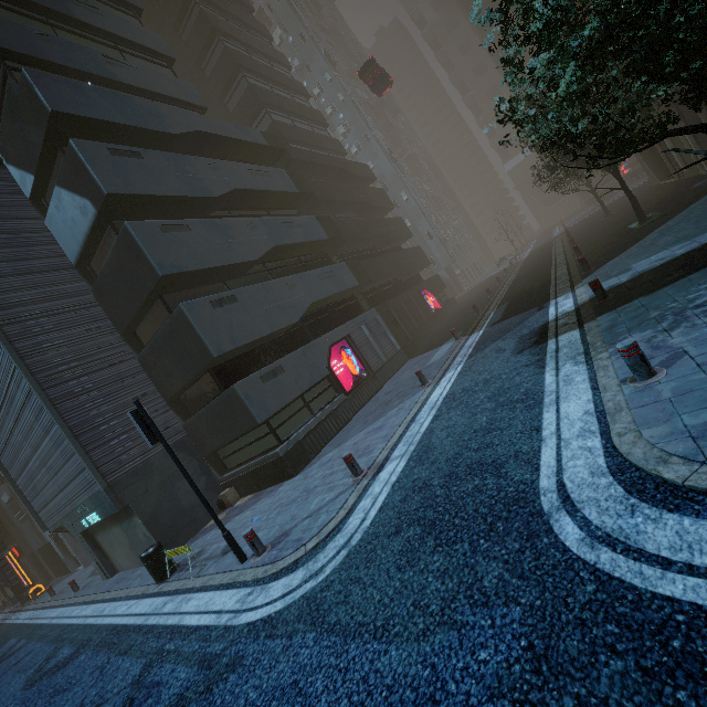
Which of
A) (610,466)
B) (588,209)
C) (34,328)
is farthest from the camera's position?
(588,209)

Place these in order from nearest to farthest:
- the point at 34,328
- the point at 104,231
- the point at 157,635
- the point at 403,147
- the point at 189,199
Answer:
1. the point at 157,635
2. the point at 34,328
3. the point at 104,231
4. the point at 189,199
5. the point at 403,147

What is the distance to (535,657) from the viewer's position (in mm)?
2549

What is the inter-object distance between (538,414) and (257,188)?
16.0 m

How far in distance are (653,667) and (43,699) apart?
1078 cm

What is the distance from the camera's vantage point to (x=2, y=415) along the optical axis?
1345cm

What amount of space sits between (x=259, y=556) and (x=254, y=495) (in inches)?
213

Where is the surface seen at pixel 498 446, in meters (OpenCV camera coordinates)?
(2.27, 1.46, 5.52)

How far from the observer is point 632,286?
848 cm

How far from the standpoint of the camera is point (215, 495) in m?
13.1

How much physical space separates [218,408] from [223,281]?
5.41 metres

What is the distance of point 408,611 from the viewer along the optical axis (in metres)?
3.63

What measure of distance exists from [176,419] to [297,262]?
9.82 m

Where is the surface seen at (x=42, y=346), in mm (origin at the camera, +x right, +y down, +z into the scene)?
(-9986, -231, 11352)

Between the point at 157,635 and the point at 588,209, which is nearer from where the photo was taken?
the point at 157,635

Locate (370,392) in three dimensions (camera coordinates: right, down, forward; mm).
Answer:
(765, 1752, 15789)

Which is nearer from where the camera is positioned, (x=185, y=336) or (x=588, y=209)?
(x=185, y=336)

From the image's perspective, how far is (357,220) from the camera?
24.5 meters

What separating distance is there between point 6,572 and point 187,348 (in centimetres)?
2518

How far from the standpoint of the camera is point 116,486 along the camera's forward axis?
1109 cm

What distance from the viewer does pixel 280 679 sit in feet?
12.5

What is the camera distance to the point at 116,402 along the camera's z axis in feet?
39.8

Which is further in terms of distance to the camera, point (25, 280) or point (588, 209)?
point (588, 209)
